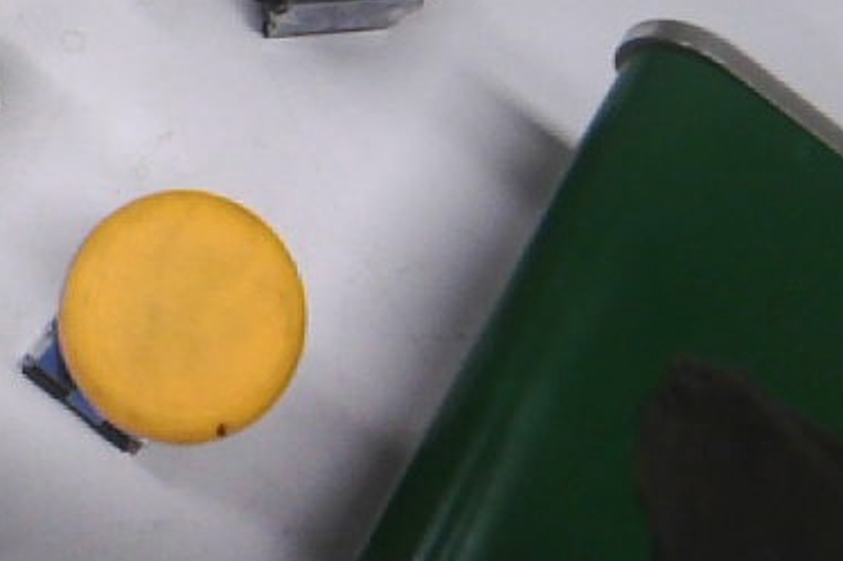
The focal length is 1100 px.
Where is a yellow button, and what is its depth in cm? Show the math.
Pixel: (181, 309)
Edges: (182, 192), (182, 442)
Size in the image = 442 - 192 = 250 px
Real size: about 3.8 cm
Depth = focal length * real size / size in the image = 1100 * 3.8 / 250 = 16.7 cm
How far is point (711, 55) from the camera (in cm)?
20.7
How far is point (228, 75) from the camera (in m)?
0.255
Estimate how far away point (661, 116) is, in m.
0.205
